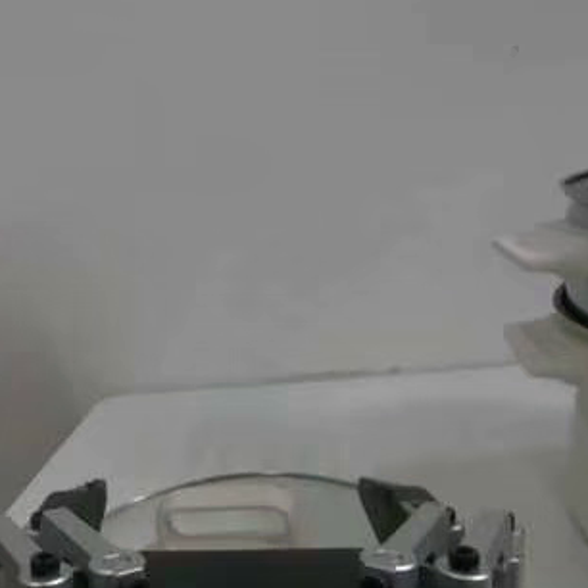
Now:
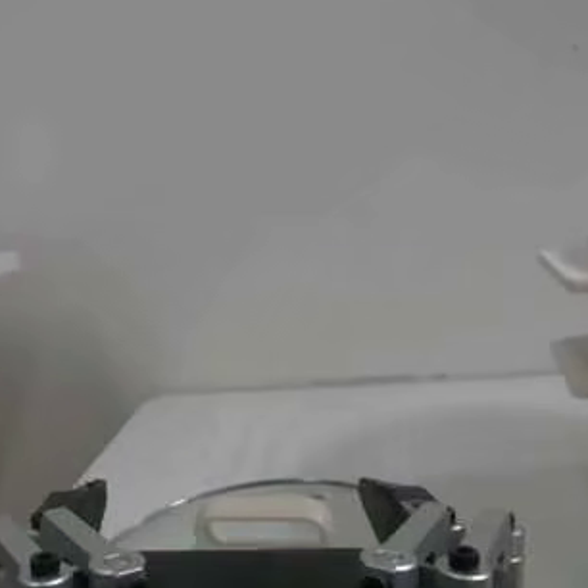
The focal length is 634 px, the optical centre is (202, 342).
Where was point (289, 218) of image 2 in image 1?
[242, 213]
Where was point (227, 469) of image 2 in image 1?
[185, 465]
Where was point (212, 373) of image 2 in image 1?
[167, 371]
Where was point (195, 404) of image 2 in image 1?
[150, 402]
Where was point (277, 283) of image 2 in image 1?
[232, 279]
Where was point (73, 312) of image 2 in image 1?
[24, 311]
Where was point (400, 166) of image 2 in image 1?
[352, 162]
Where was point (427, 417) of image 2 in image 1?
[382, 409]
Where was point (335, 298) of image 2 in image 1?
[289, 294]
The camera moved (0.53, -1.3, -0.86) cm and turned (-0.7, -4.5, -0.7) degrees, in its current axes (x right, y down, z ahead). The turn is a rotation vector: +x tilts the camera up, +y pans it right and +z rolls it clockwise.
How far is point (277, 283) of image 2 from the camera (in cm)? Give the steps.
In image 1: (232, 279)
Lens distortion: small
Without the rotation = (232, 279) rotated by (0.7, 4.5, 0.7) degrees = (283, 271)
Parallax in y = 271 - 283 = -12 px
Pixels from centre = 271 - 342 = -71 px
Depth = (focal length * move down - pixels from centre * move ahead) / parallax = (634 * (-1.3) - (-71) * (-0.86)) / (-12) = (-824.2 - 61.06) / (-12) = -885.26 / (-12) = 73.8 cm
